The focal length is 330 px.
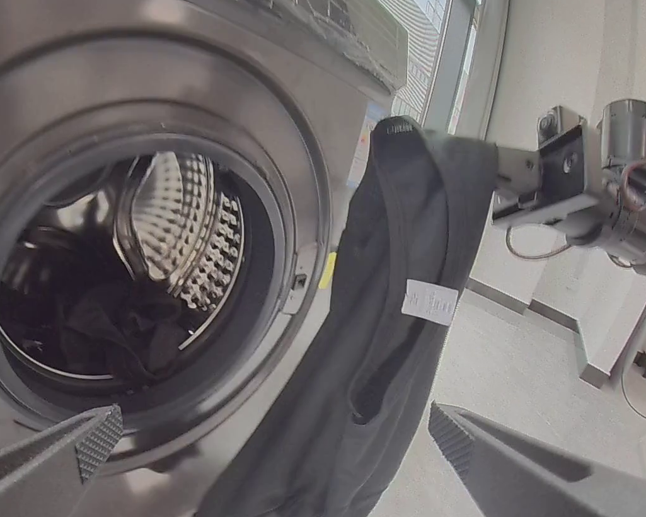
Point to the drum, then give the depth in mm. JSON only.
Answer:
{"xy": [168, 252], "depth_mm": 577}

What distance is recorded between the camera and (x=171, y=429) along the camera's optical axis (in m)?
0.359

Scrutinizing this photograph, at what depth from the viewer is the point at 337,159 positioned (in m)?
0.379

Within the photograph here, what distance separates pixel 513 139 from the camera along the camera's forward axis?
2103mm

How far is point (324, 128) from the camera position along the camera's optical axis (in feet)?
1.113

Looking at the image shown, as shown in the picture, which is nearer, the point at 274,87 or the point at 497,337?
the point at 274,87

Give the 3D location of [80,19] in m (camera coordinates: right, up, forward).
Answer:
(-0.137, 0.143, 0.131)

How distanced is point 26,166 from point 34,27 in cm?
8.6

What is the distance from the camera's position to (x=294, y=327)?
1.532ft

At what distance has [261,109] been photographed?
27.6 centimetres

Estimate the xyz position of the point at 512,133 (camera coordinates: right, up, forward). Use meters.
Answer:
(1.360, 0.855, 2.097)

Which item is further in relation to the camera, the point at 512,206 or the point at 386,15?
the point at 386,15

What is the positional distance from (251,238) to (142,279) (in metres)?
0.298

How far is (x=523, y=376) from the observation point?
1369 mm

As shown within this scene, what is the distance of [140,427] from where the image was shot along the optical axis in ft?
1.005

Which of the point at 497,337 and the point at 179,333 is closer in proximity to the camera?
the point at 179,333

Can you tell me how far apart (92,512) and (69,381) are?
18.9 centimetres

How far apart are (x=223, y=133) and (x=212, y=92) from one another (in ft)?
0.118
